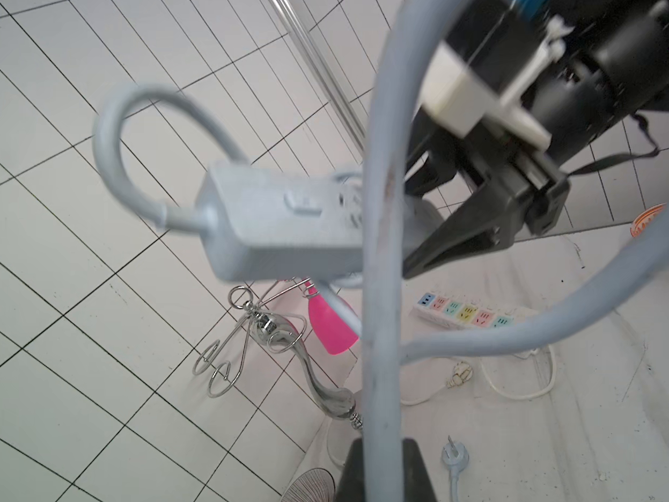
Question: depth of the surface at <85, 176>
No need to be exact.
Answer: 56 cm

Question: distance from camera to the surface at <56, 231>? No need to be exact.
Answer: 54 cm

Question: Judge whether the surface at <20, 493> lies more than 20 cm away from the camera. Reply YES or NO.
Answer: YES

